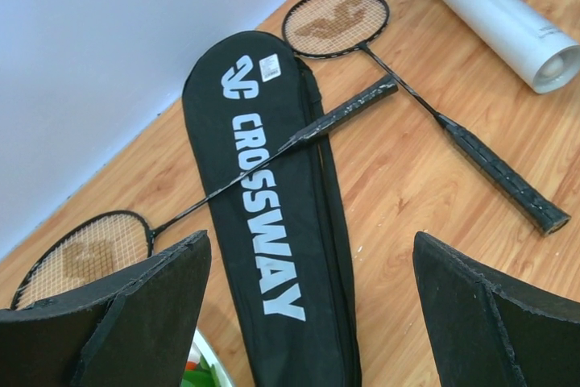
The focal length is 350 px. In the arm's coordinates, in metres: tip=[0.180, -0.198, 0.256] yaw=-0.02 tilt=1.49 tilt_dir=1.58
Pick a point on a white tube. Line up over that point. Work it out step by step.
White tube: at (544, 56)
Going straight down, the gripper lands at: (386, 349)
Offset right in the picture: about 0.229 m
Offset up in the picture: about 0.305 m
Picture right, in the arm's axes = (cos(yaw), sin(yaw)) = (cos(-0.02), sin(-0.02)) = (1.000, -0.020)
Picture up, in the arm's axes = (-sin(yaw), cos(yaw)) = (0.020, 1.000)
Move = offset right * picture right + offset up * picture up = 0.229 * (1.000, -0.020) + 0.305 * (0.020, 1.000) = (0.235, 0.300) m
Target = tip + move = (0.180, -0.198) + (0.235, 0.300) = (0.415, 0.102) m
Distance to move = sqrt(0.235^2 + 0.300^2) = 0.381 m
Lined up to begin with (within 0.02 m)? 0.381 >= 0.02, so no
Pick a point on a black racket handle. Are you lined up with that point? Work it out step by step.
Black racket handle: at (546, 215)
Going straight down, the gripper lands at: (386, 349)
Offset right in the picture: about 0.176 m
Offset up in the picture: about 0.113 m
Picture right, in the arm's axes = (cos(yaw), sin(yaw)) = (cos(-0.02), sin(-0.02)) = (1.000, -0.020)
Picture up, in the arm's axes = (-sin(yaw), cos(yaw)) = (0.020, 1.000)
Move = offset right * picture right + offset up * picture up = 0.176 * (1.000, -0.020) + 0.113 * (0.020, 1.000) = (0.178, 0.109) m
Target = tip + move = (0.180, -0.198) + (0.178, 0.109) = (0.358, -0.089) m
Distance to move = sqrt(0.178^2 + 0.109^2) = 0.209 m
Lined up (within 0.02 m)? 0.209 >= 0.02, so no
